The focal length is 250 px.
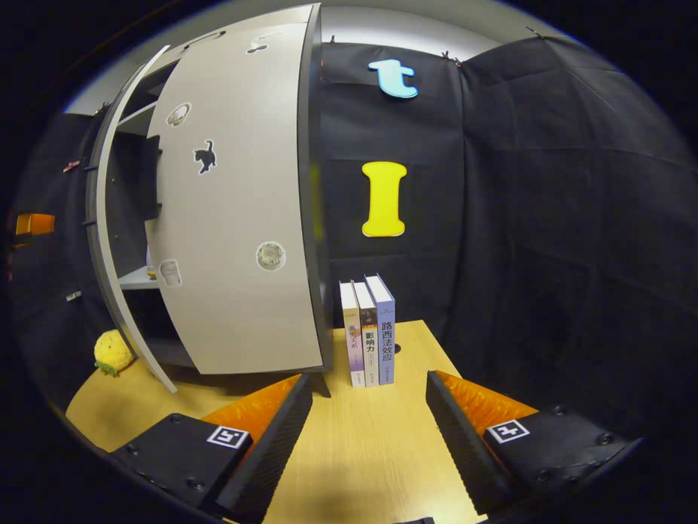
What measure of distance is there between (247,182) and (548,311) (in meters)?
0.85

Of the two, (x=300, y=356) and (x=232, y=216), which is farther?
(x=300, y=356)

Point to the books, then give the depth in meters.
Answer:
(369, 332), 0.467 meters

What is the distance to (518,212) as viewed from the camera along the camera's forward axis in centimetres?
64.9

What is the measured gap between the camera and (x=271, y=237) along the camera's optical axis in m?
0.34

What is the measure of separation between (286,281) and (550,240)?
726 mm

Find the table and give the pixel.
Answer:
(361, 461)

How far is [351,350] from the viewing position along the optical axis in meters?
0.48

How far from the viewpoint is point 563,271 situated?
1.597 ft

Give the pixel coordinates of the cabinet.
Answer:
(135,279)

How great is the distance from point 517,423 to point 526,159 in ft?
2.81

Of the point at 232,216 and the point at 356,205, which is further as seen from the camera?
the point at 356,205

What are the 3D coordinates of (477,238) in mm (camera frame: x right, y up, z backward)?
(513, 110, -861)

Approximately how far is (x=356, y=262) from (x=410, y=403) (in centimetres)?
55.1

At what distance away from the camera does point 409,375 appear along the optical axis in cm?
52.6

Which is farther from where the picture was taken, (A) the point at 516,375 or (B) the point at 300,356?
(A) the point at 516,375

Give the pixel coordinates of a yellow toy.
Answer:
(113,353)

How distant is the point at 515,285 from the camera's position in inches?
27.04

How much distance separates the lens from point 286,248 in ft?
1.14

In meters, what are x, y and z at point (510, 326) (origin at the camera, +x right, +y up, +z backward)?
(0.586, -0.264, -0.700)

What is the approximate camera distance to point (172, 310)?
32.3cm
